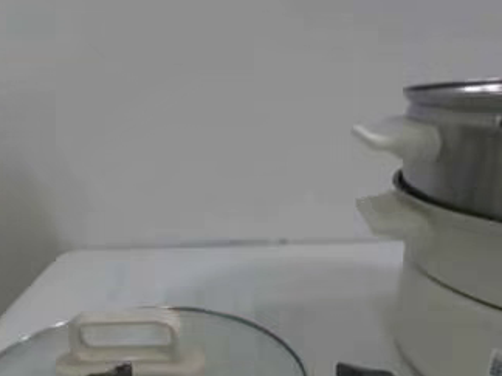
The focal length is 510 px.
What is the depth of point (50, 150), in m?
0.710
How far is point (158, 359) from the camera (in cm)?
38.8
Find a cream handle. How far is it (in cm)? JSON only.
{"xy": [398, 135], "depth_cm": 34.2}
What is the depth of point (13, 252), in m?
0.762
